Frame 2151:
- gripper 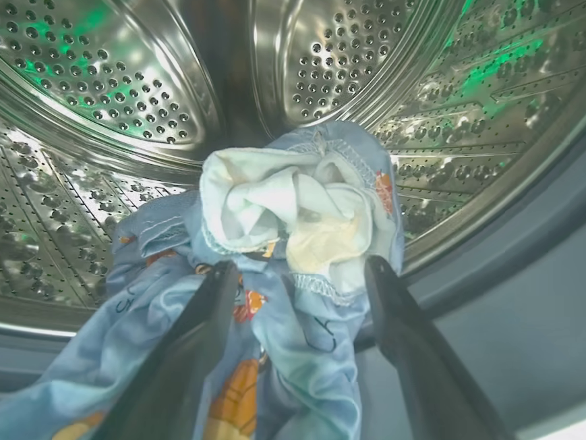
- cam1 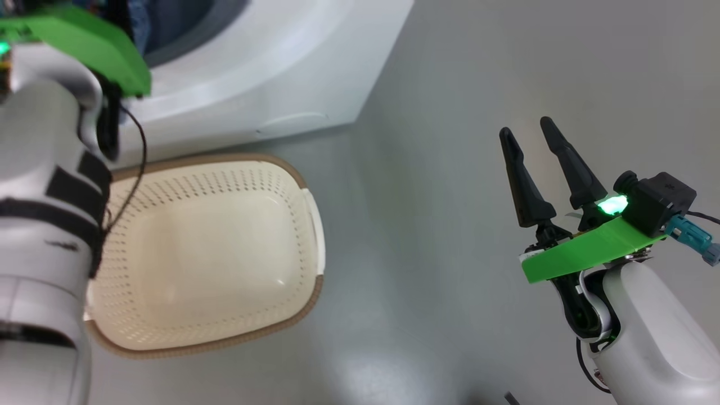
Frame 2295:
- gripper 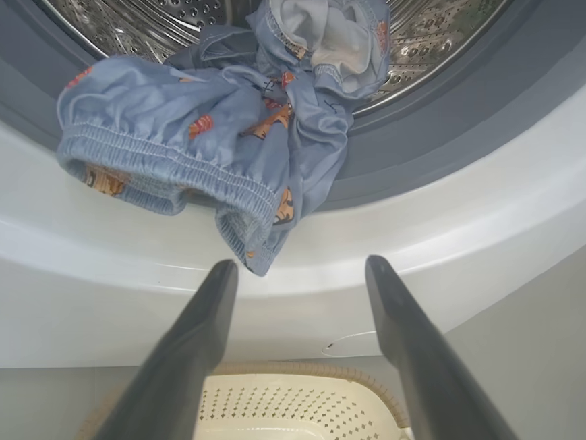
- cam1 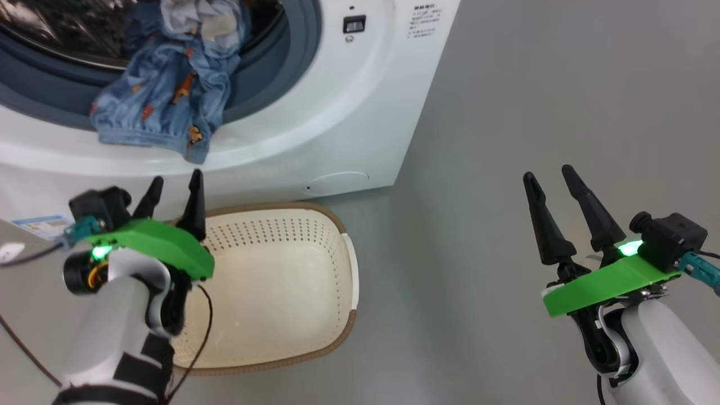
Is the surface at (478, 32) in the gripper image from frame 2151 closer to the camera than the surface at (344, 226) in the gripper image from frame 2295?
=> no
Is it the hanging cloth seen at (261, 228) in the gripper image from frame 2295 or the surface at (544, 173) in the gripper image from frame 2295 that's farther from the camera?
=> surface at (544, 173) in the gripper image from frame 2295
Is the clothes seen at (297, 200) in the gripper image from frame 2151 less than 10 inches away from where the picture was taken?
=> yes
